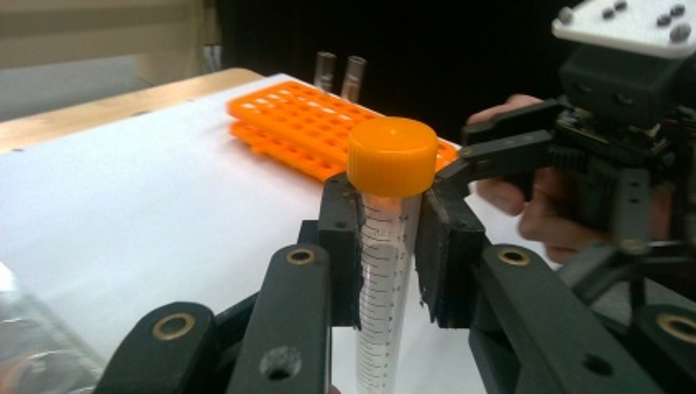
The actual distance between point [253, 102] and the tube @ [386, 271] is close to 354 millimetres.
From point [384, 107] to point [532, 122] it is 1037 millimetres.
The tube @ [386, 271] has a depth from the camera of 100 millimetres.
The photo places point [22, 32] at a depth of 1197 millimetres.
Depth-wise, of point [81, 97] and point [253, 102], the nearer is point [253, 102].
